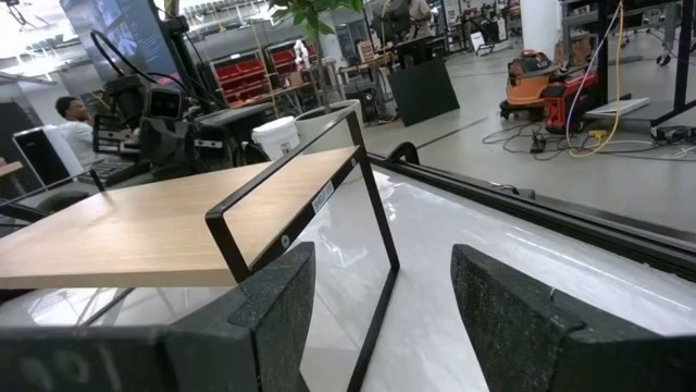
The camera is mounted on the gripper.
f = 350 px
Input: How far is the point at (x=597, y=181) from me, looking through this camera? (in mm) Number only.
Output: 1539
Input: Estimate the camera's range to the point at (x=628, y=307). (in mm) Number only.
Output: 259
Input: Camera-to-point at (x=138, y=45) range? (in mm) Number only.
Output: 1165
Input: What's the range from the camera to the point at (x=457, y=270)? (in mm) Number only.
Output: 100
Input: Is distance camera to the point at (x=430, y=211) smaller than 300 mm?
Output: No
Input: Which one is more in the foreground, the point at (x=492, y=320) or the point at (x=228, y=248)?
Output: point at (x=492, y=320)
